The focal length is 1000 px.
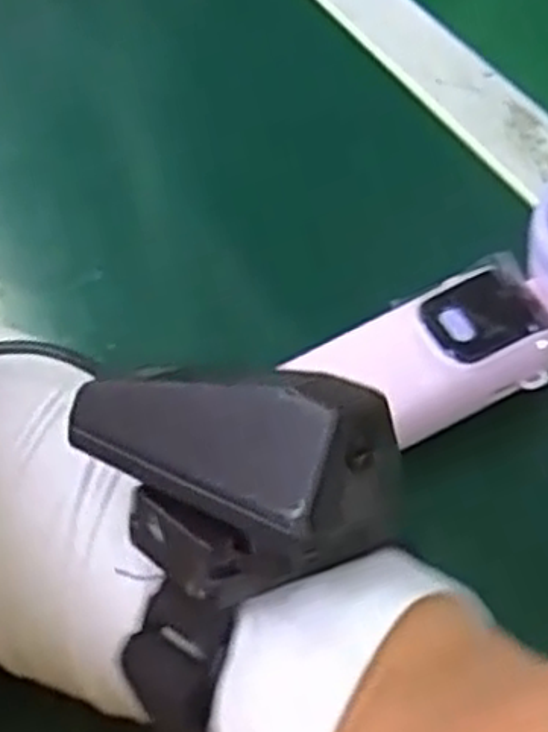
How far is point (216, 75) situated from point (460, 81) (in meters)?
0.142

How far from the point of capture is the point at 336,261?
0.516 metres

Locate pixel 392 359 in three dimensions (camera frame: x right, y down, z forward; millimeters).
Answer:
(38, -3, 336)

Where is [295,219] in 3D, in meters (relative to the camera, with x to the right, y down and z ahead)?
(0.011, -0.078, 0.527)

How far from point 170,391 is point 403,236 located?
0.305m

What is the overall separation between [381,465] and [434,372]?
0.440ft

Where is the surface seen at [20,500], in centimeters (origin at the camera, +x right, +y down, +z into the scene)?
(-6.5, 3.4, 26.0)

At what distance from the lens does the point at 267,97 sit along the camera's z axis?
515mm

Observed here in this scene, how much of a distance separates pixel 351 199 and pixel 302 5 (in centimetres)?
10.3

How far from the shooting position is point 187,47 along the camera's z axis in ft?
1.784

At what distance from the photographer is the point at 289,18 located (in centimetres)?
50.2

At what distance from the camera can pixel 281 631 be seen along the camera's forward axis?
8.29 inches

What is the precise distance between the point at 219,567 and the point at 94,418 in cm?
4.5

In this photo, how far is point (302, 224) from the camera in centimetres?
52.6

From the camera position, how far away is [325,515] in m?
0.188

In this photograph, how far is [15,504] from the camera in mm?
260

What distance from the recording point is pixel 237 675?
212 mm
